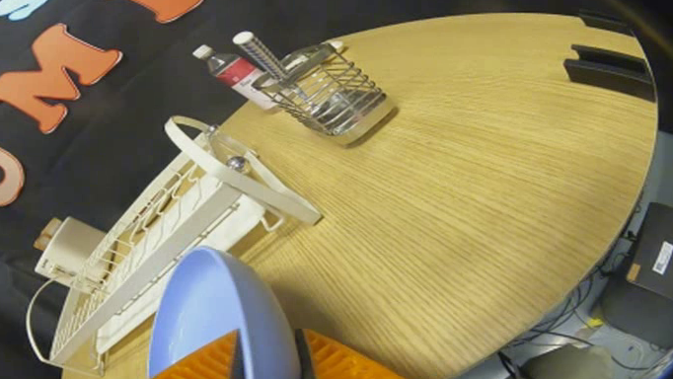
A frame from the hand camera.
point x=90, y=30 camera depth: 52.1 cm.
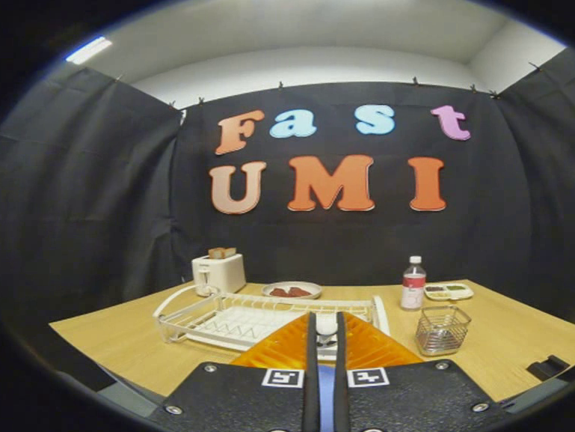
the tabletop at x=508, y=341 camera depth: 27.6 cm.
